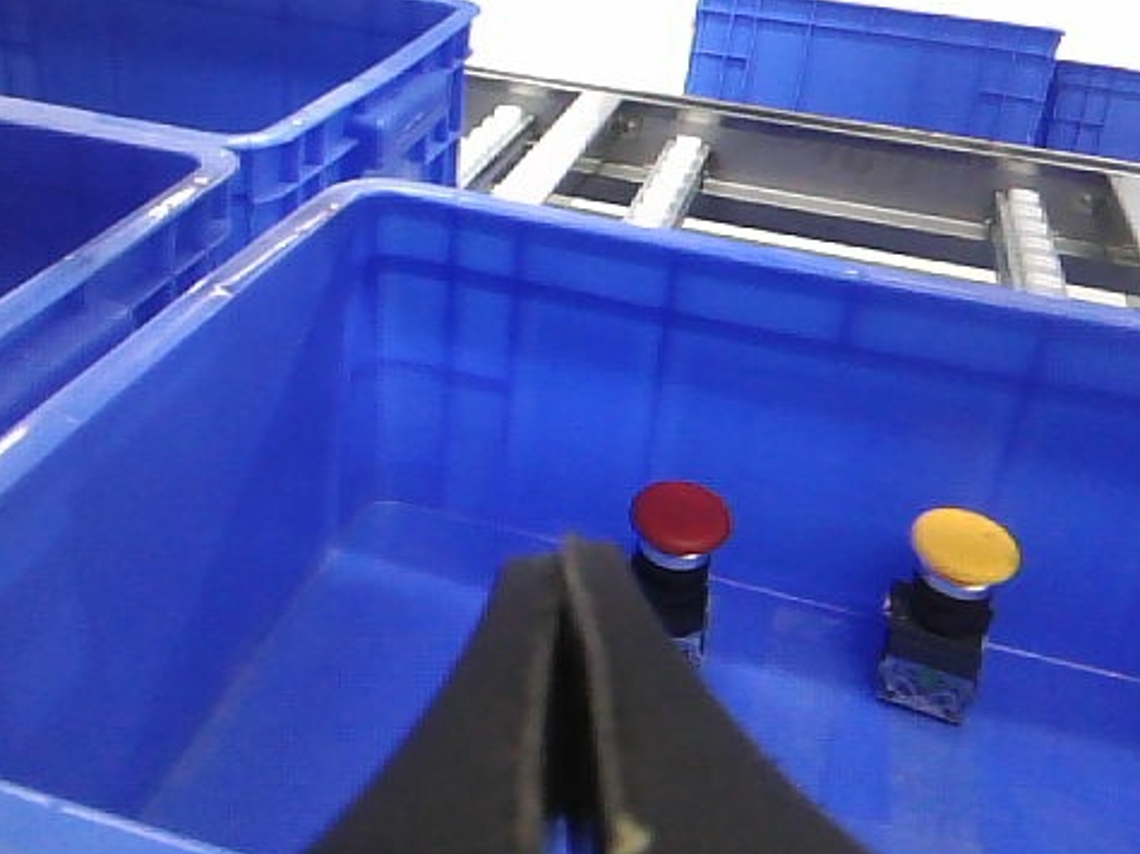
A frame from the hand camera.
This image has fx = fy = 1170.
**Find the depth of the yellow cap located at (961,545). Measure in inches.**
around 16.7 inches

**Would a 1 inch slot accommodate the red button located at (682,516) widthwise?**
no

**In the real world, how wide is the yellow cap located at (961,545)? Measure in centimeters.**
around 3.7 centimeters

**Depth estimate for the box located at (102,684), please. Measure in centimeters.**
around 34.6 centimeters

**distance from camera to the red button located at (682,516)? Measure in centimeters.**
around 43.1 centimeters

